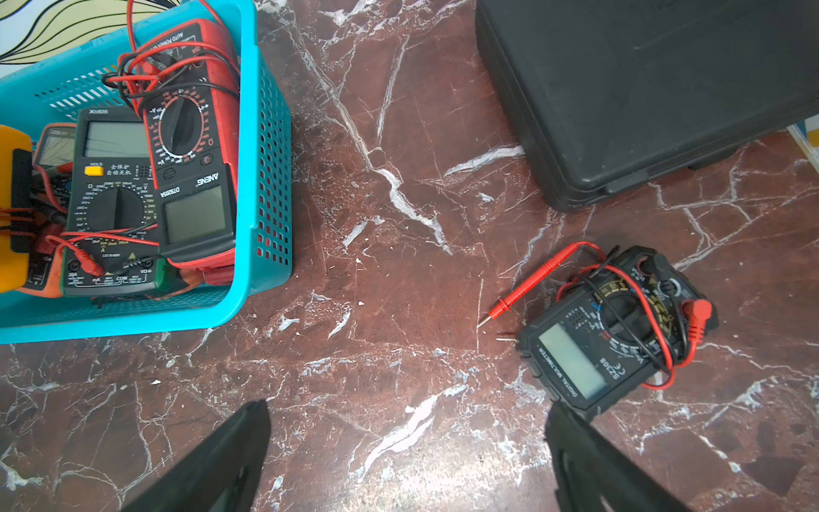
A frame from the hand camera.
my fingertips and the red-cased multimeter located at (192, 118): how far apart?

274mm

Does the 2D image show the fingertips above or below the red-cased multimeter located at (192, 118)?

below

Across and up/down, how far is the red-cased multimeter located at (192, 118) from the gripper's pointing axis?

left by 177mm and up by 74mm

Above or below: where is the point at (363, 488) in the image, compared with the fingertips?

below

